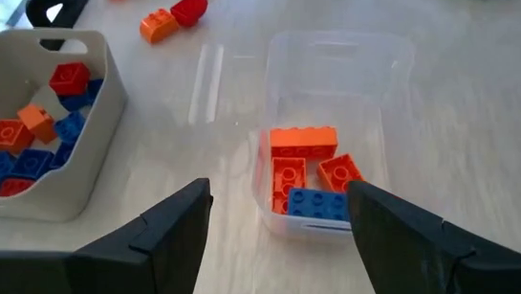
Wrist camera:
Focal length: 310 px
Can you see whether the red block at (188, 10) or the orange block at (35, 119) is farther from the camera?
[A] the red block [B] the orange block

A

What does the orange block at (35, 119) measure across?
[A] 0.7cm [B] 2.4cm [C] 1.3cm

B

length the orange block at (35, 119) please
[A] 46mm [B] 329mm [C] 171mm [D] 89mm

A

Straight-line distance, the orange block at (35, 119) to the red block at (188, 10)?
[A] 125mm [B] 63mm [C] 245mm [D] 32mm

C

